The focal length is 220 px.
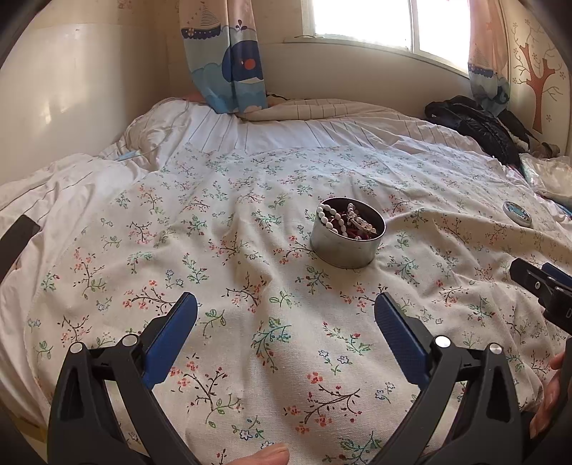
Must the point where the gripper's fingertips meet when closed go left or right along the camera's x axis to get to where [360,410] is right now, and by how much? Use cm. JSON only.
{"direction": "right", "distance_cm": 5.7}

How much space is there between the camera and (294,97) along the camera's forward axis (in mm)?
989

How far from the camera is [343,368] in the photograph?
154 mm

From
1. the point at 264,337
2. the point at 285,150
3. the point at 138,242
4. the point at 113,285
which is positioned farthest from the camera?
the point at 285,150

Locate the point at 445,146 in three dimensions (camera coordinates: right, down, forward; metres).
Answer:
(0.663, -0.355, 0.671)

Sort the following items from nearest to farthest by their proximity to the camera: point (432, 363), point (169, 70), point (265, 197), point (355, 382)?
point (432, 363), point (355, 382), point (265, 197), point (169, 70)

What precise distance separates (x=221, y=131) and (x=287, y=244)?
2.036 ft

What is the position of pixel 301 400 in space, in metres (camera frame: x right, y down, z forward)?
(0.013, 0.125, 0.129)

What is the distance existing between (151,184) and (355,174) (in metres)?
0.43

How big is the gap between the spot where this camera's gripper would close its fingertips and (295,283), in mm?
128

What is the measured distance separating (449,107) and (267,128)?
3.057ft

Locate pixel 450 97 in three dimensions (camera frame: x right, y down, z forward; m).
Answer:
(1.041, -0.843, 0.875)

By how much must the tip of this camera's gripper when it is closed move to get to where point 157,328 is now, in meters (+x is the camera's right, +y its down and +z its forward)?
(-0.052, 0.005, -0.057)

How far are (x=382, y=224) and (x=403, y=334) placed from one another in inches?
9.29

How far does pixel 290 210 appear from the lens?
1.175ft

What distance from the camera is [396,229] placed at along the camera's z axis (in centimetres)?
32.5

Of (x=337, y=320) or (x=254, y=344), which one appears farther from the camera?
(x=337, y=320)

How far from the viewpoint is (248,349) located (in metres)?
0.18

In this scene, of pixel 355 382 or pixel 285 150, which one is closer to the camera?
pixel 355 382

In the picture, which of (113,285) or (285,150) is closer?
(113,285)

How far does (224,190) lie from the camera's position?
447 millimetres

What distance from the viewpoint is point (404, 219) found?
325 millimetres

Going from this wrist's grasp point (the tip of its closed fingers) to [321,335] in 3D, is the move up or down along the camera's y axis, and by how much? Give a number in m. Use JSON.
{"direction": "down", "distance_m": 0.063}

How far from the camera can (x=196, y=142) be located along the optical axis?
2.067 feet

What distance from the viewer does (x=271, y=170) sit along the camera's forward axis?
1.633 feet

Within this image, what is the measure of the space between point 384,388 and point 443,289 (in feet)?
0.56

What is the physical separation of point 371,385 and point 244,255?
0.21 metres
